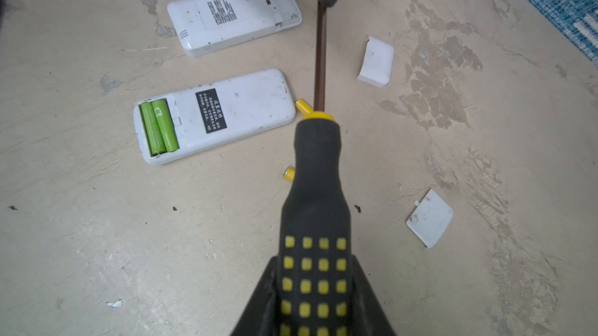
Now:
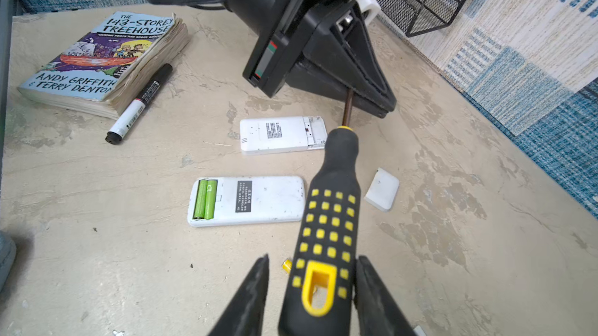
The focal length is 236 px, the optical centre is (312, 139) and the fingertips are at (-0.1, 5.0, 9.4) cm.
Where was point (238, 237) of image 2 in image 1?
[221, 161]
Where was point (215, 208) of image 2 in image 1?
[178, 135]
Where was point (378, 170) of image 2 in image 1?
[368, 39]
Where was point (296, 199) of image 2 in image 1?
[279, 97]
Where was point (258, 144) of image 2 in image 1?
[207, 36]
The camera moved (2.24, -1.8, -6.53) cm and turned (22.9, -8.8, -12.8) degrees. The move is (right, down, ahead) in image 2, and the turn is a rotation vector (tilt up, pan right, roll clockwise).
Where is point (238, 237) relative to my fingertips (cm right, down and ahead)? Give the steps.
Same point in image 1: (221, 161)
Lens distortion: small
Corrected for the turn = (221, 161) rotated by (-22.9, 8.8, 12.8) degrees = (240, 242)
Parallax in y = 242 − 237 = 5 px, too small to triangulate
Estimated depth ≈ 26.9 cm
Right of the camera ≈ -8.5 cm
Down from the camera ≈ 10.5 cm
Offset = (right, down, depth) − fingertips = (-8.5, 10.5, 26.9) − (-0.1, 5.0, 9.4) = (-8.4, 5.5, 17.5) cm
Between the fingers? no
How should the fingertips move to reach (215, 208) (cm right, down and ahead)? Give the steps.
Same point in image 1: (178, 135)
Lens distortion: small
Corrected for the turn = (178, 135) rotated by (-22.9, 8.8, 12.8) degrees = (211, 204)
Parallax in x = 211 − 215 = -4 px, too small to triangulate
Estimated depth ≈ 26.6 cm
Right of the camera ≈ -10.9 cm
Down from the camera ≈ 7.3 cm
Offset = (right, down, depth) − fingertips = (-10.9, 7.3, 26.6) − (-0.1, 5.0, 9.4) = (-10.8, 2.3, 17.2) cm
Between the fingers? no
